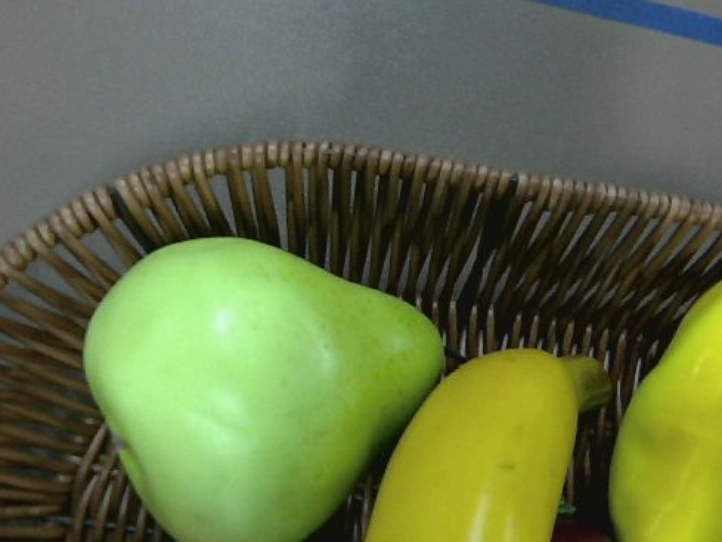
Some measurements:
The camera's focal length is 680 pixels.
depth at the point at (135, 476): 0.161 m.
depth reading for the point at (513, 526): 0.129 m.
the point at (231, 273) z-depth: 0.154 m.
